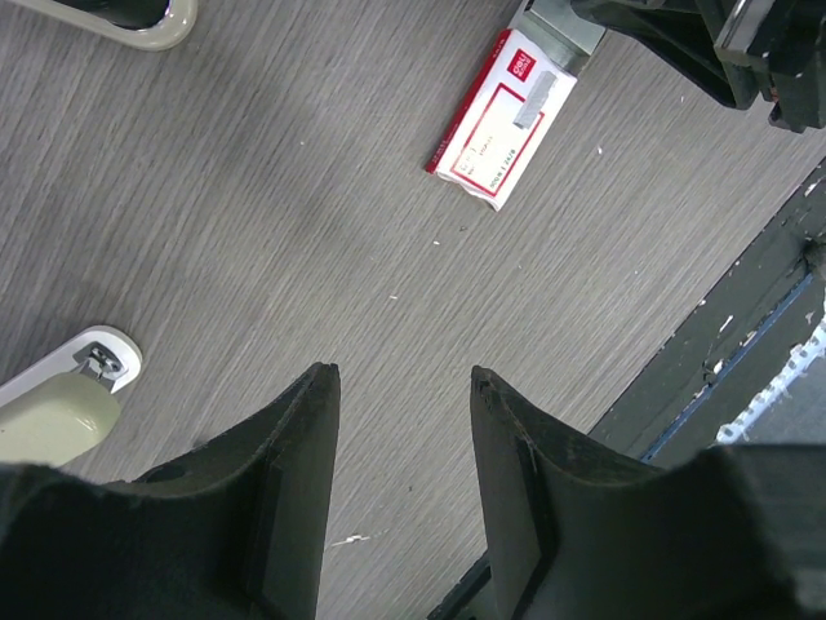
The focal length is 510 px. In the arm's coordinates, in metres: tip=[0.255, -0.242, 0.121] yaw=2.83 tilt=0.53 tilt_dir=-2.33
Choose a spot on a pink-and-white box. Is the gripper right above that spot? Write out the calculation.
Pink-and-white box: pixel (511, 103)
Spot straight below the gripper: (350, 266)
Gap right in the picture ≈ 0.071 m
Gap up in the picture ≈ 0.072 m
Picture right, in the arm's axes = (cos(yaw), sin(yaw)) = (cos(2.83), sin(2.83)) = (-0.952, 0.307)
Picture up, in the arm's axes = (-sin(yaw), cos(yaw)) = (-0.307, -0.952)
Move = gap right × picture right + gap up × picture up = 0.071 × (-0.952, 0.307) + 0.072 × (-0.307, -0.952) = (-0.090, -0.047) m
Target = tip + move = (0.255, -0.242) + (-0.090, -0.047) = (0.165, -0.289) m
Length of the move = √((-0.090)² + (-0.047)²) = 0.102 m
Lined up (within 0.02 m)? 0.102 ≥ 0.02, so no
